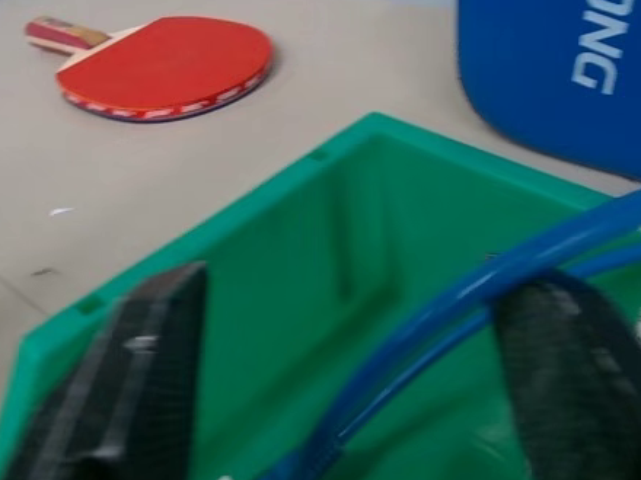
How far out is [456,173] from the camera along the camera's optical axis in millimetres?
178

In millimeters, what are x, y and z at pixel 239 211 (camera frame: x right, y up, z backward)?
(-23, 8, -160)

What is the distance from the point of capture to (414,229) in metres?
0.198

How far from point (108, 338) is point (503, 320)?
0.060 meters

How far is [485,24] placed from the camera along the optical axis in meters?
0.272

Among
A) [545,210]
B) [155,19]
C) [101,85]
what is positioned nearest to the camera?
[545,210]

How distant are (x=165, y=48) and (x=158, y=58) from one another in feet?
0.060

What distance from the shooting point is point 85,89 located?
0.397 meters

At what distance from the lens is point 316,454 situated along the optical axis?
13.4cm

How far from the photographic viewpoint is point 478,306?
9.1 centimetres

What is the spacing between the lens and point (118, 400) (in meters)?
0.064

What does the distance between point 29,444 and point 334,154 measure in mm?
128

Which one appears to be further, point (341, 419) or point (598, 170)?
point (598, 170)

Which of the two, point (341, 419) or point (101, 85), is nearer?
point (341, 419)

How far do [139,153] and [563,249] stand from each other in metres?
0.306

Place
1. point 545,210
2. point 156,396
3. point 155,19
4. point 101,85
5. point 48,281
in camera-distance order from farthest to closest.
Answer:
point 155,19
point 101,85
point 48,281
point 545,210
point 156,396

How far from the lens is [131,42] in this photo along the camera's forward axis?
0.453 m

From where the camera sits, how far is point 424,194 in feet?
0.622

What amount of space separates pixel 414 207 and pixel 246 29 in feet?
1.048

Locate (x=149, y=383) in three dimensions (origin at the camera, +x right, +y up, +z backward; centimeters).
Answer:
(-2.0, -1.7, -6.8)

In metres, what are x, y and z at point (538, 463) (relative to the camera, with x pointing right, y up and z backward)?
(0.030, -0.031, -0.082)

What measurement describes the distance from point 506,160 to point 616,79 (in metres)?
0.108

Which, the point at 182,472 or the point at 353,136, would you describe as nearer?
the point at 182,472
